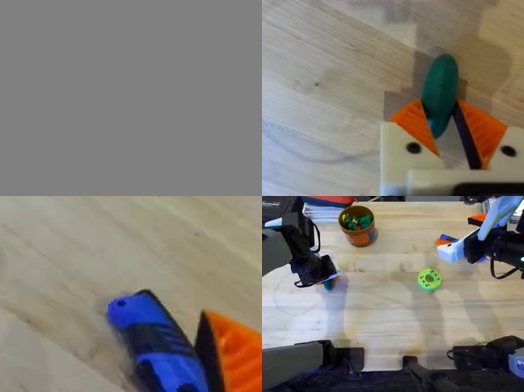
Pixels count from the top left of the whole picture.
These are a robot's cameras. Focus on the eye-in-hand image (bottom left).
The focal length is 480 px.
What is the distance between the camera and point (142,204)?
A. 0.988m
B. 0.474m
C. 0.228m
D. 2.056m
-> B.
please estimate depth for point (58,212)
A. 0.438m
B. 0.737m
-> A.
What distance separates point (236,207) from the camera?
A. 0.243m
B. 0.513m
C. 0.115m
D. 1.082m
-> B.
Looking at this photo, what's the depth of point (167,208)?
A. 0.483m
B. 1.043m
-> A.
